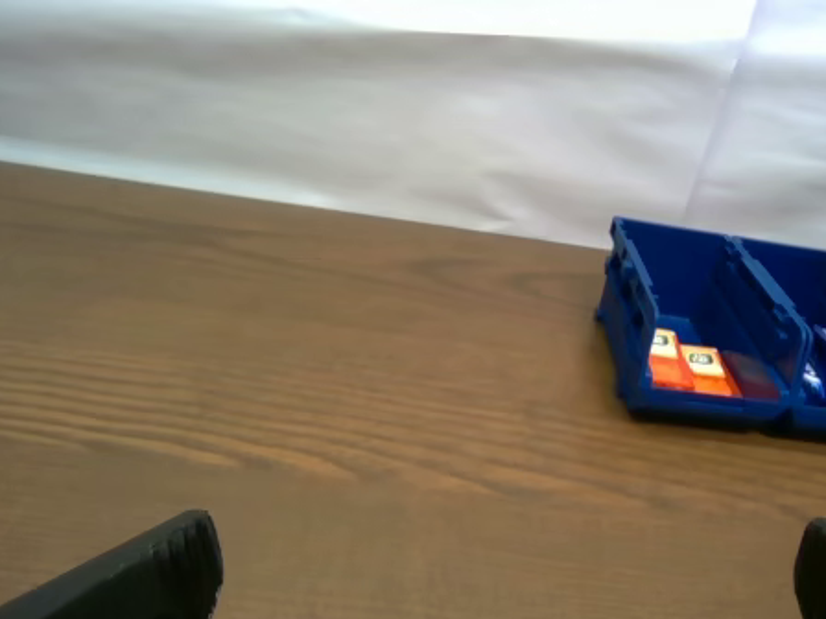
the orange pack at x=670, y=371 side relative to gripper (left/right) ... right
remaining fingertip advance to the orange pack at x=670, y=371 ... 27.4 cm
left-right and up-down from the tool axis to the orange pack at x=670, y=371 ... 9.6 cm to the right, 12.2 cm down
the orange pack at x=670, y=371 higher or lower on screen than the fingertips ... higher
